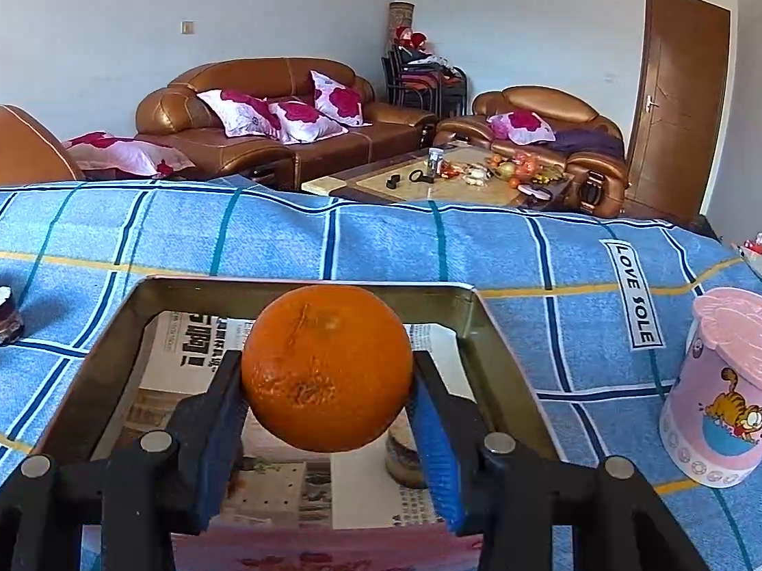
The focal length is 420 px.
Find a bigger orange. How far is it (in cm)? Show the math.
Location: (327, 360)
Opposite edges: (241, 368), (411, 368)
Apparent size = 411 − 241 = 170 px
Real size ≈ 4.2 cm
Depth = focal length × real size / apparent size = 420 × 4.2 / 170 = 10.4 cm
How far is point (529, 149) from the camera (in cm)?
272.7
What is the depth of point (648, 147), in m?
2.970
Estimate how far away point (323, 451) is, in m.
0.097
